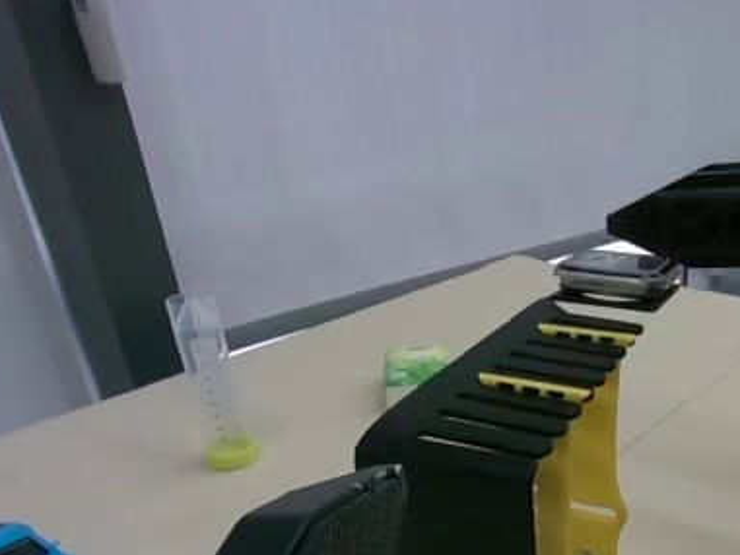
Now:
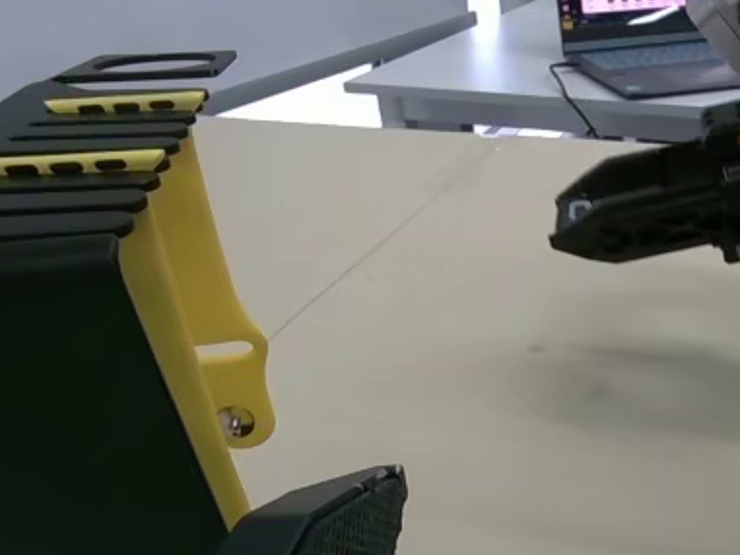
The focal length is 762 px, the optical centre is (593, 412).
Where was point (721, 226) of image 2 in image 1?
moved
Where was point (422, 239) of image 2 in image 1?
[730, 406]
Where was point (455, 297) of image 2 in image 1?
out of view
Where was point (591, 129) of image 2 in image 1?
out of view
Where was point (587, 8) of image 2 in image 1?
out of view
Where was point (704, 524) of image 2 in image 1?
out of view
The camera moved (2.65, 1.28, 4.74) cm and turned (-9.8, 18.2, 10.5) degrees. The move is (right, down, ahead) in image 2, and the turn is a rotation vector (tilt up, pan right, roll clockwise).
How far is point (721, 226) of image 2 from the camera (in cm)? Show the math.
Match in image 1: it moved, so can't triangulate
Depth ≈ 31.9 cm
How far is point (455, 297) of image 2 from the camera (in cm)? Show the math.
Match in image 1: out of view, so can't triangulate
Depth ≈ 44.5 cm
